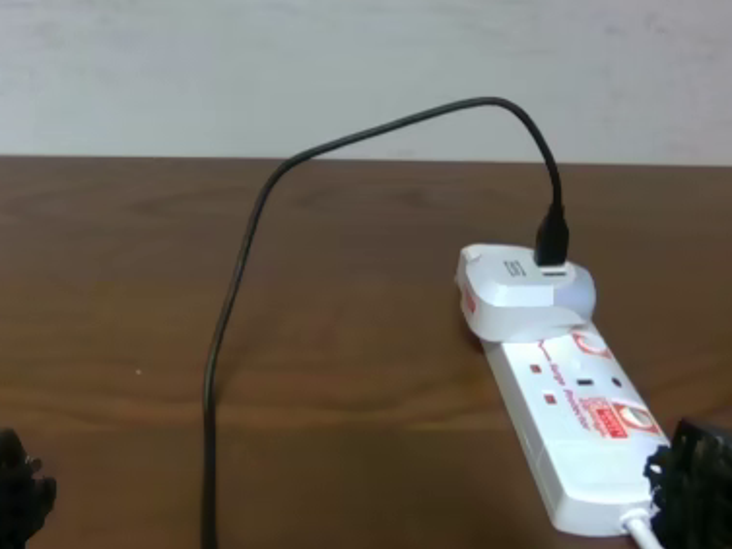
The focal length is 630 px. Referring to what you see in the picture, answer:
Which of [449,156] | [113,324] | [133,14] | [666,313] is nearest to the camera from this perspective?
[113,324]

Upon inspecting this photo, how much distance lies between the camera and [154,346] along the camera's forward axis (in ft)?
1.199

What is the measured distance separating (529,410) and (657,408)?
85mm

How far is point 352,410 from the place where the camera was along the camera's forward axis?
0.331 m

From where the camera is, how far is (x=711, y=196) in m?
0.573

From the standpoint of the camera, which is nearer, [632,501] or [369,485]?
[632,501]

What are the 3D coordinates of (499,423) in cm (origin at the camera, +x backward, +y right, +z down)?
(-32.9, 6.8, 7.6)

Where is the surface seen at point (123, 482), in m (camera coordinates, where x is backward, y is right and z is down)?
(-0.285, -0.111, 0.095)

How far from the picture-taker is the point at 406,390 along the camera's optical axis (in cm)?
34.5

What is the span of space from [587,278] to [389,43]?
0.321 m

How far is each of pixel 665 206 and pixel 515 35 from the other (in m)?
0.201

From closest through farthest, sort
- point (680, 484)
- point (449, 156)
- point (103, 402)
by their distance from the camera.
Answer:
point (680, 484) < point (103, 402) < point (449, 156)

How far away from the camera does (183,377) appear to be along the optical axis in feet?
1.131

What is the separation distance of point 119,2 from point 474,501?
1.582ft

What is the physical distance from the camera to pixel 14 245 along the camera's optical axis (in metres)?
0.451

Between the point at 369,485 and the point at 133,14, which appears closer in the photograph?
the point at 369,485

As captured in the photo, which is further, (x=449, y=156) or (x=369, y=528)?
(x=449, y=156)

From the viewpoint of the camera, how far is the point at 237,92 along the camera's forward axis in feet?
1.887

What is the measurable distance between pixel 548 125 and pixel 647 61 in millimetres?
104

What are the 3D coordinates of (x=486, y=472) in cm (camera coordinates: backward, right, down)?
(-30.3, 5.6, 9.3)

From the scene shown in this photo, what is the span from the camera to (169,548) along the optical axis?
0.855ft

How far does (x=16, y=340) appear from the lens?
362 mm

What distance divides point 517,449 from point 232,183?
0.347m
